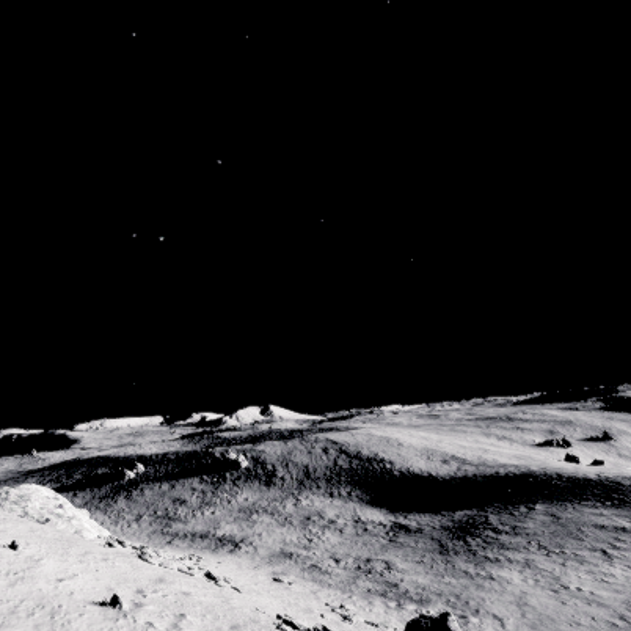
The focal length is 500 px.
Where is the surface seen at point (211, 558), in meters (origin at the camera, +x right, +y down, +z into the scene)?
(-11.43, 26.35, 50.73)

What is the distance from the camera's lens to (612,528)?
55514 mm

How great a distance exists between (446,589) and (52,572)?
31.3 meters

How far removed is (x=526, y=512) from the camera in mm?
64613

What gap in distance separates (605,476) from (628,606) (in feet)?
147

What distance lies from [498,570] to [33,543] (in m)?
38.2

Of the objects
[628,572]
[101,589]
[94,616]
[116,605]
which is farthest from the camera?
[628,572]

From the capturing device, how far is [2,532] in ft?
76.9

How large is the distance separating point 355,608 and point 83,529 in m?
19.6

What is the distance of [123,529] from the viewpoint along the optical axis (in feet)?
227

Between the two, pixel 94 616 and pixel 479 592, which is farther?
pixel 479 592

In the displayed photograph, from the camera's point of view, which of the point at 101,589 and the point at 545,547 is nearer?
the point at 101,589

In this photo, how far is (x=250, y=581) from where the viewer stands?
36816 millimetres

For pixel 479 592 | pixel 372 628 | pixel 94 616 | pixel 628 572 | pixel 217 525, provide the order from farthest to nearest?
pixel 217 525
pixel 628 572
pixel 479 592
pixel 372 628
pixel 94 616

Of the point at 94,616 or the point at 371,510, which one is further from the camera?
the point at 371,510

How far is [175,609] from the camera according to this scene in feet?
61.3

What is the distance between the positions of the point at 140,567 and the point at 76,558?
12.5 ft

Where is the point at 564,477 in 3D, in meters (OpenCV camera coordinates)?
(35.21, 24.25, 76.10)

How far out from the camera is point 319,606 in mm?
31889

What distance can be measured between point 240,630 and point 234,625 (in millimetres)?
512

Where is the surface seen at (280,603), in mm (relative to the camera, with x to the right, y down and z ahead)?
(-2293, 17753, 29103)

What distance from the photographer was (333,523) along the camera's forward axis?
2767 inches

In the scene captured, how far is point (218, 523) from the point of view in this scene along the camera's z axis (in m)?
71.4
